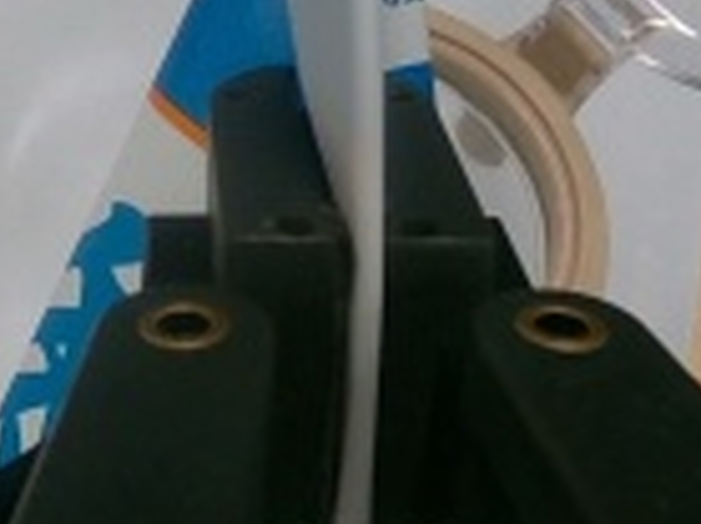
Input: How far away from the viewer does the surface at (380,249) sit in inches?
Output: About 3.5 in.
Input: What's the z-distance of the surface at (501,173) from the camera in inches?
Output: About 8.4 in.
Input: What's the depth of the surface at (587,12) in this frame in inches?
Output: About 7.9 in.
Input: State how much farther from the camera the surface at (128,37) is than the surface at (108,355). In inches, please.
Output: About 8.4 in.
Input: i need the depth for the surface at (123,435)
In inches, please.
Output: About 2.6 in.
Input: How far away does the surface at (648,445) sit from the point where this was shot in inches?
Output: About 2.7 in.
